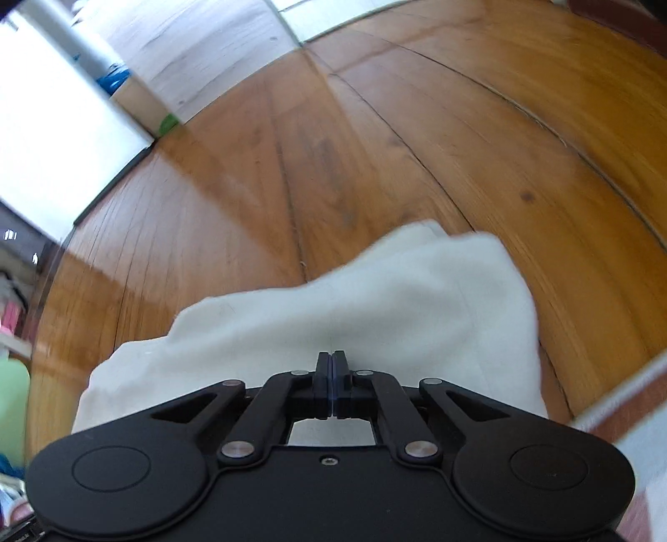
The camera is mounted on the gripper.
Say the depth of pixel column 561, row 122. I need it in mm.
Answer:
Pixel column 561, row 122 is at a depth of 200 millimeters.
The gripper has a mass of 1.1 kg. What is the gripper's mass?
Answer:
1.1 kg
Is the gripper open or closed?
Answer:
closed
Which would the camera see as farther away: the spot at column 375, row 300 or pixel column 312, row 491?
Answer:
Of the pair the spot at column 375, row 300 and pixel column 312, row 491, the one farther out is the spot at column 375, row 300.
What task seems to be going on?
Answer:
handling or folding a cloth
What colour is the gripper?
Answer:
black
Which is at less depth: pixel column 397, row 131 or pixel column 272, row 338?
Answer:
Of pixel column 397, row 131 and pixel column 272, row 338, the one in front from the camera's view is pixel column 272, row 338.
